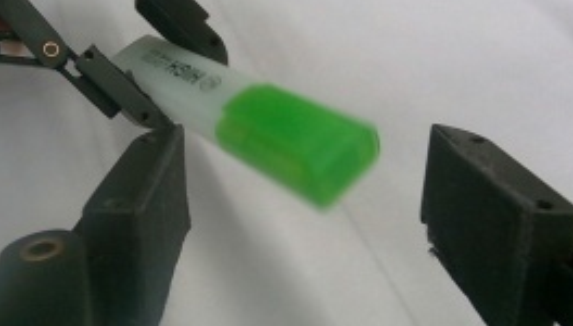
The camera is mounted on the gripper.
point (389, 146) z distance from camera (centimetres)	22.1
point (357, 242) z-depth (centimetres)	19.8
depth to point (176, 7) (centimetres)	16.1
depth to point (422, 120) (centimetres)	22.8
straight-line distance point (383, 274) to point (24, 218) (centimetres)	16.0
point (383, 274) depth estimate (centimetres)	19.0
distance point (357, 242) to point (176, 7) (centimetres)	11.6
